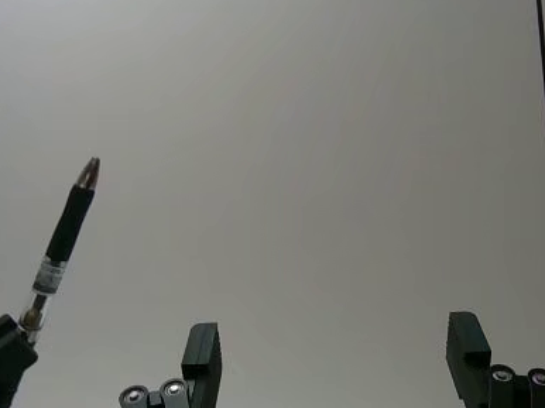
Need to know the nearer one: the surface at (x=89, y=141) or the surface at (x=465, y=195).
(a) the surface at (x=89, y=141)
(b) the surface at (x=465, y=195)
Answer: b
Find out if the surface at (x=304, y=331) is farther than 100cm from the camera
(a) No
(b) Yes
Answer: a
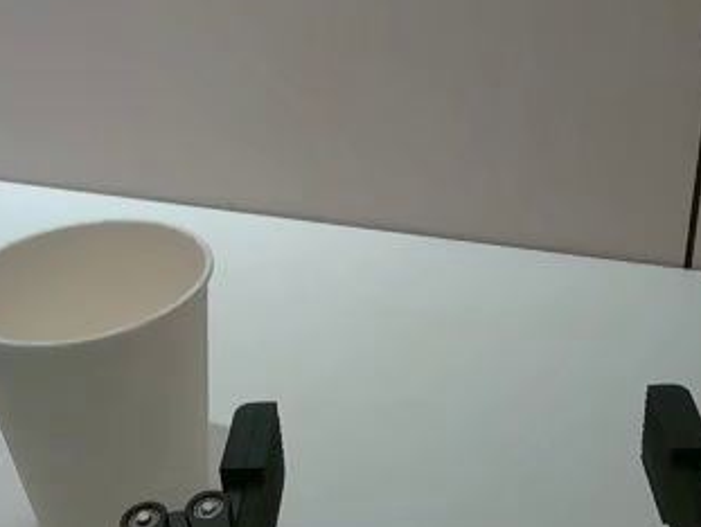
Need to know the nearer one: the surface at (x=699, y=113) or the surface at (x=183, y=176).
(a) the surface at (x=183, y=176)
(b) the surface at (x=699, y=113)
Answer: b
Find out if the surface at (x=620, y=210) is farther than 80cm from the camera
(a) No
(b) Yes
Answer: a
